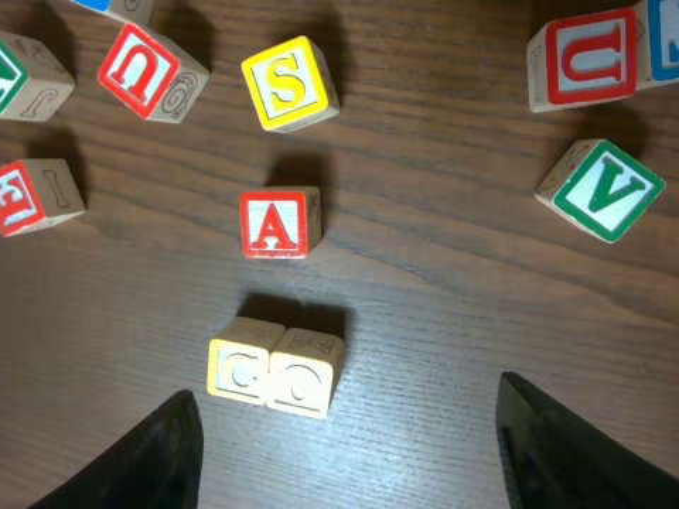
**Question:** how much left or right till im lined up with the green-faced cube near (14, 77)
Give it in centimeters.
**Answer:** Left: 14.6 cm.

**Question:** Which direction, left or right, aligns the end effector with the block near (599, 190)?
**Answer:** Right.

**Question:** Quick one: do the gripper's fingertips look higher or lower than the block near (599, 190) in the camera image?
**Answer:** Lower.

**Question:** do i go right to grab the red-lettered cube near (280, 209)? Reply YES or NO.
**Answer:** NO.

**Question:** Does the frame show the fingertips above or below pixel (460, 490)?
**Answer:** Above.

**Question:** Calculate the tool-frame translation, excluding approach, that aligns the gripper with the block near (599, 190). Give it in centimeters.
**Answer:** Right: 9.9 cm, up: 2.1 cm.

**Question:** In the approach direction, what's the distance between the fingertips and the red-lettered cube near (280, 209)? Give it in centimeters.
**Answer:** About 11.5 cm.

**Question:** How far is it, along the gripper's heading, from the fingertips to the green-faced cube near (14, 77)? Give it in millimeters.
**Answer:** About 147 mm.

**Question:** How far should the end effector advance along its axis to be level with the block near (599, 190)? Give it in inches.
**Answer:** About 3.8 in.

